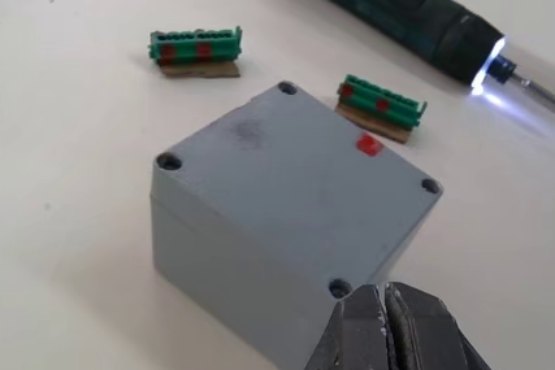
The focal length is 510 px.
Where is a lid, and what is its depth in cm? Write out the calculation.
Position in the image: (296, 155)
Edge pixels: (202, 128), (394, 255)
Span in pixels = sqrt((394 - 202)^2 + (255 - 128)^2) = 230 px
Real span ≈ 7.7 cm
Distance = focal length * real span / span in pixels = 510 * 7.7 / 230 = 17.1 cm
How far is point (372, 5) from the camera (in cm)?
34.0
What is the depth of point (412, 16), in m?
0.335
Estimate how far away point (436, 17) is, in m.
0.332
